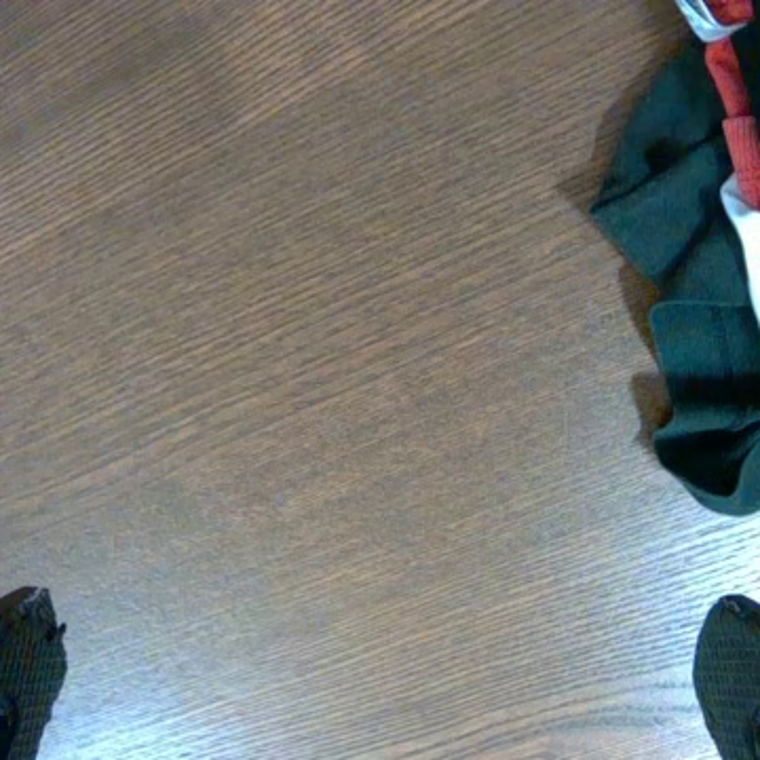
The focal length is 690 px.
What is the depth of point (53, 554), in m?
0.29
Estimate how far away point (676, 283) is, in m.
0.24
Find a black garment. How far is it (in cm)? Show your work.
Location: (733, 446)
Opposite edges: (642, 103), (747, 512)
Span in the image = sqrt((747 - 642)^2 + (512 - 103)^2) = 422 px
Real span ≈ 14.5 cm
Distance from the camera = focal length * real span / span in the image = 690 * 14.5 / 422 = 23.7 cm
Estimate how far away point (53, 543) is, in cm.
29.1
